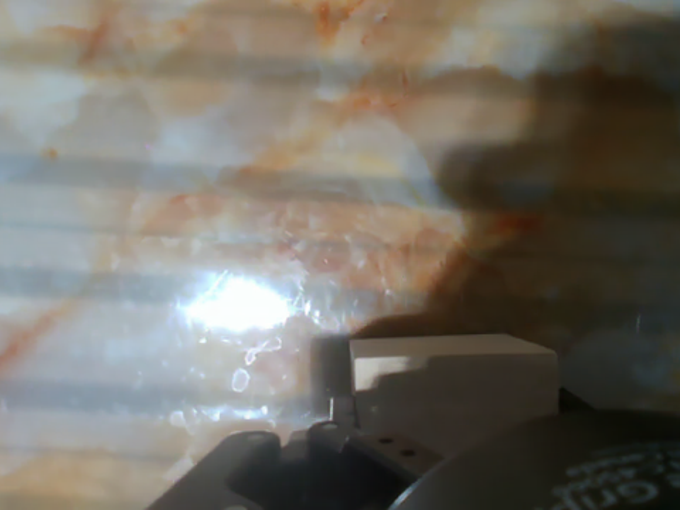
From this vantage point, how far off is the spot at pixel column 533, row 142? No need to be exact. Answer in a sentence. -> The spot at pixel column 533, row 142 is at a depth of 26 cm.
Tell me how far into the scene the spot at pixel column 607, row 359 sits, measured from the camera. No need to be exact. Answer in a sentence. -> Seen from the camera, the spot at pixel column 607, row 359 lies at a depth of 26 cm.
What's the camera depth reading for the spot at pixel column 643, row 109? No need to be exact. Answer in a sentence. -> In this image, the depth of the spot at pixel column 643, row 109 is roughly 26 cm.
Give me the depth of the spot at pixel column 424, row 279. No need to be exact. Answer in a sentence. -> Measured from the camera, the spot at pixel column 424, row 279 is 26 cm away.
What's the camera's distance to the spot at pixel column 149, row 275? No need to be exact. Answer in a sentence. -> In camera coordinates, the spot at pixel column 149, row 275 has a depth of 26 cm.
